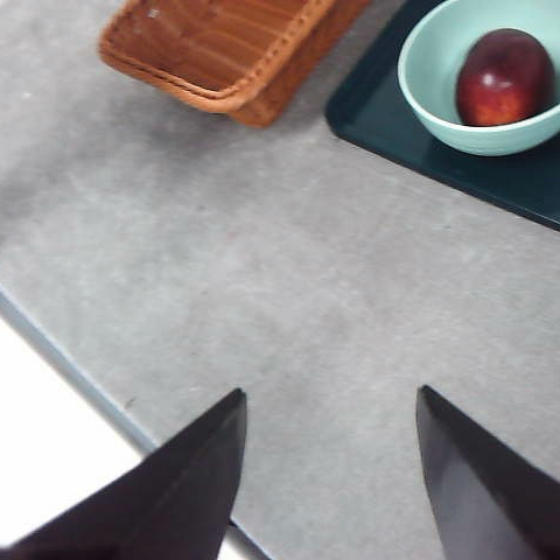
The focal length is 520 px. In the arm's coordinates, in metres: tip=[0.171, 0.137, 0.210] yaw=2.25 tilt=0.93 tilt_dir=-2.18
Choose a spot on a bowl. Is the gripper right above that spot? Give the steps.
Bowl: pixel (436, 90)
Spot straight below the gripper: (452, 501)
Offset right in the picture ≈ 0.023 m (as if seen from straight overhead; perspective puts the point's pixel left of the landing spot)
Offset up in the picture ≈ 0.259 m
Picture right, in the arm's axes = (cos(yaw), sin(yaw)) = (cos(2.25), sin(2.25)) = (-0.628, 0.778)
Picture up, in the arm's axes = (-sin(yaw), cos(yaw)) = (-0.778, -0.628)
Move = offset right × picture right + offset up × picture up = 0.023 × (-0.628, 0.778) + 0.259 × (-0.778, -0.628) = (-0.216, -0.145) m
Goal = tip + move = (0.171, 0.137) + (-0.216, -0.145) = (-0.045, -0.008) m
Distance to move = √((-0.216)² + (-0.145)²) = 0.260 m
Lined up (within 0.02 m)? 0.260 ≥ 0.02, so no
